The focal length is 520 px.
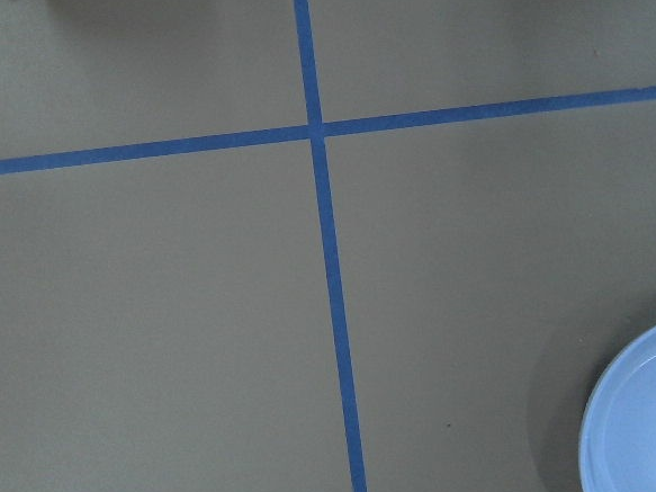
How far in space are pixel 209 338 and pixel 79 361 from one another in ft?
0.29

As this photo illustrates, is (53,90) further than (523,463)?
No

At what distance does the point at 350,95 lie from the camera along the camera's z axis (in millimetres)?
361

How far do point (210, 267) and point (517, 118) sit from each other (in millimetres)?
237

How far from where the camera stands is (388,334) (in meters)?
0.36

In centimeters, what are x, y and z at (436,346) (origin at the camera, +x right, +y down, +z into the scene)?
(7.6, 7.0, 36.7)

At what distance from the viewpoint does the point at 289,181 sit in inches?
14.14

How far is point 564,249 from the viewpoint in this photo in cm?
37.2

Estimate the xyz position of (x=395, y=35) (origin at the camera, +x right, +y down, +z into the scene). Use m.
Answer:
(0.047, -0.145, 0.363)

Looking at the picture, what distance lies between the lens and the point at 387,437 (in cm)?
36.5

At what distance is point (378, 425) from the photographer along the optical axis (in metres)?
0.36

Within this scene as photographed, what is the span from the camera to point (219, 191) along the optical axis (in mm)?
356

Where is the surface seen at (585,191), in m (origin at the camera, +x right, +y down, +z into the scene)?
(0.182, -0.038, 0.372)

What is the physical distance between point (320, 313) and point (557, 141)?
206 mm

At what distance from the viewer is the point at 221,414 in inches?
14.08

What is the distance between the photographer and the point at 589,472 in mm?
368

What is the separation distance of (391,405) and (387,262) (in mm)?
100

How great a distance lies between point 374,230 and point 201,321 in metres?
0.13

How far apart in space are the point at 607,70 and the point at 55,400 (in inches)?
17.53
